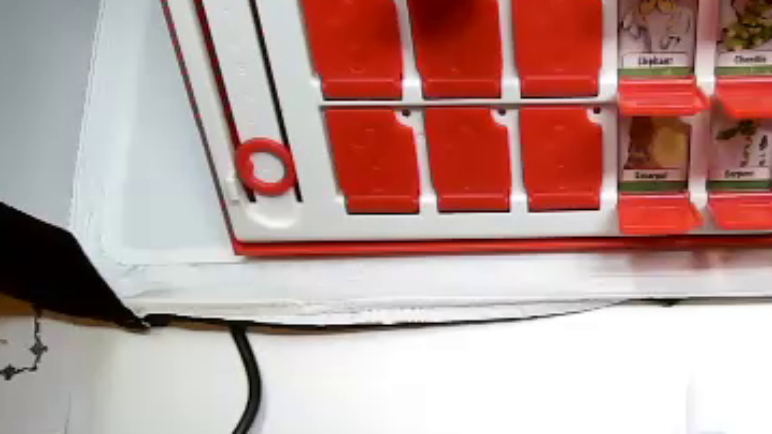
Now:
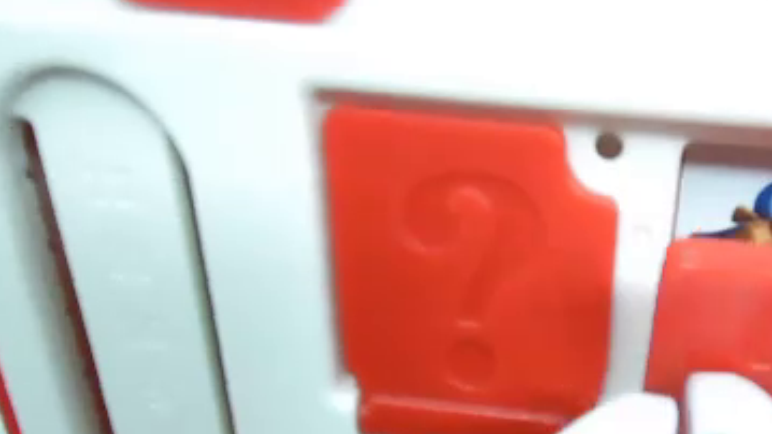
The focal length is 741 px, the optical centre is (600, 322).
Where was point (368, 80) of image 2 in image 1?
out of view
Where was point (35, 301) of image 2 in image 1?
out of view
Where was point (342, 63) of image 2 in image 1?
out of view
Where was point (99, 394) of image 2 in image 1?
out of view
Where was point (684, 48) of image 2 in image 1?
out of view
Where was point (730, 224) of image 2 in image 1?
out of view
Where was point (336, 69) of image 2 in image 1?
out of view
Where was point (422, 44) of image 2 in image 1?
out of view
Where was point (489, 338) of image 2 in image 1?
out of view
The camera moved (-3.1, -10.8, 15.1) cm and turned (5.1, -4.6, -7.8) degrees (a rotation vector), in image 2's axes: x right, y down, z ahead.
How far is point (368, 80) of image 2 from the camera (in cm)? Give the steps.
In image 1: out of view, so can't triangulate
Estimated depth ≈ 6.5 cm
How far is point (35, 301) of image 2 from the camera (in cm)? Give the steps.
In image 1: out of view, so can't triangulate
Estimated depth ≈ 7.9 cm
